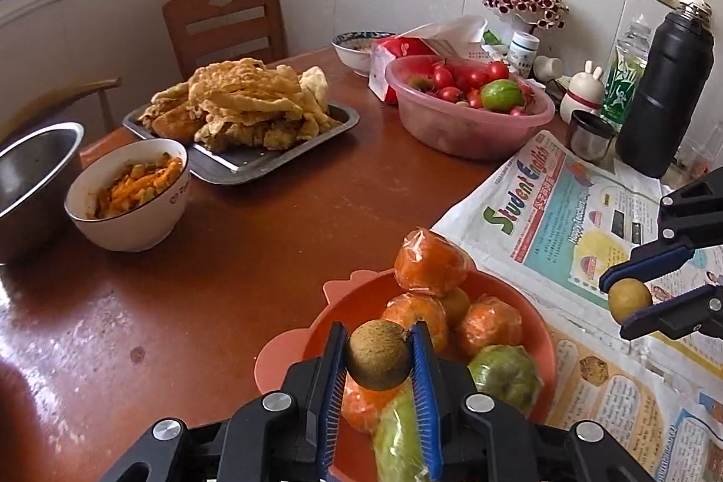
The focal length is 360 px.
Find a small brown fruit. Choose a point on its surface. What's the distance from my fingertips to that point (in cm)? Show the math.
Where the fingertips would meet: pixel (376, 343), depth ≈ 13.1 cm
Small brown fruit: pixel (378, 351), depth ≈ 10.6 cm
Ahead = object depth - fingertip depth = 10.6 - 13.1 = -2.5 cm
Right of the fingertips ≈ 0.1 cm
Down from the fingertips ≈ -0.4 cm
Total distance = √(ahead² + right² + down²) = √((-2.5)² + 0.1² + (-0.4)²) = 2.5 cm
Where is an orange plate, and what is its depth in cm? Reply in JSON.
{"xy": [365, 301], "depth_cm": 21.9}
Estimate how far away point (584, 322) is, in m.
0.242
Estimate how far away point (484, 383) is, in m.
0.152
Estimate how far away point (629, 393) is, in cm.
19.8
